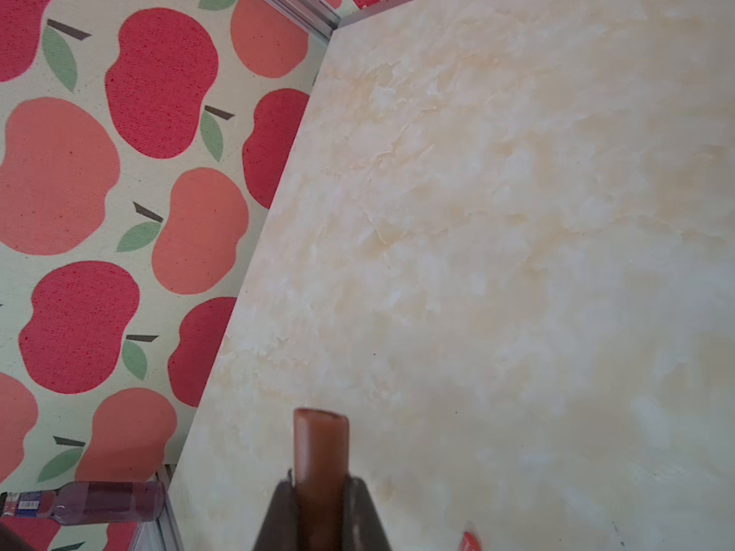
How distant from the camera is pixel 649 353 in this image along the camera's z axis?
24.1 centimetres

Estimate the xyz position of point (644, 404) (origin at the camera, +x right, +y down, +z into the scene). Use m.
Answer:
(0.141, 0.063, 0.238)

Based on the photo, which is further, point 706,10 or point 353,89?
point 353,89

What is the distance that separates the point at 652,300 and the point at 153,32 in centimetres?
60.8

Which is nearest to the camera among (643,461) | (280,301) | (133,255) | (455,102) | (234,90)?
(643,461)

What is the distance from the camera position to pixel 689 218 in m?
0.244

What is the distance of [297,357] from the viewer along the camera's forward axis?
1.528 feet

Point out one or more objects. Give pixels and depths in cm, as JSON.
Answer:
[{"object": "brown cap", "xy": [320, 451], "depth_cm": 8.8}]

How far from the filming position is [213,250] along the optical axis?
640mm

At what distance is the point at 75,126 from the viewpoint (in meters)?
0.487

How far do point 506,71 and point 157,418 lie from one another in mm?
659

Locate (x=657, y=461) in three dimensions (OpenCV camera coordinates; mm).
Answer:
(141, 86, 228)

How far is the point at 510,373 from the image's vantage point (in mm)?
291

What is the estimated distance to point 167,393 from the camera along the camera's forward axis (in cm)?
64.7

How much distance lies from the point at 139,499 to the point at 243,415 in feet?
0.893

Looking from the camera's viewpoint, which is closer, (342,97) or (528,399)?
(528,399)

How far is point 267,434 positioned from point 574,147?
394 millimetres

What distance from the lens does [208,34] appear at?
0.564 m
